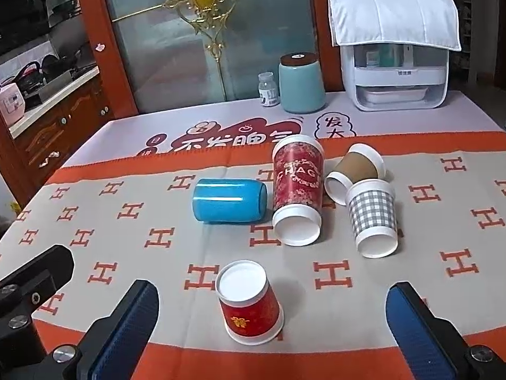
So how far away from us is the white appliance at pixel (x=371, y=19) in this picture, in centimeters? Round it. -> That's 60 centimeters.
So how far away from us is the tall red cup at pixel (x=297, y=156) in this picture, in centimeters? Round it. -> That's 49 centimeters.
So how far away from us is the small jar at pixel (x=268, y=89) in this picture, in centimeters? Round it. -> That's 84 centimeters.
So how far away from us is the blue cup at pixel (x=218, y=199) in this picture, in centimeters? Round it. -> That's 48 centimeters.
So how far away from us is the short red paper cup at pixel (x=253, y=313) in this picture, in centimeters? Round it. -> That's 32 centimeters.
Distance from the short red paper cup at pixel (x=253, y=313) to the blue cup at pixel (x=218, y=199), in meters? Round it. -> Around 0.21 meters, point to point.
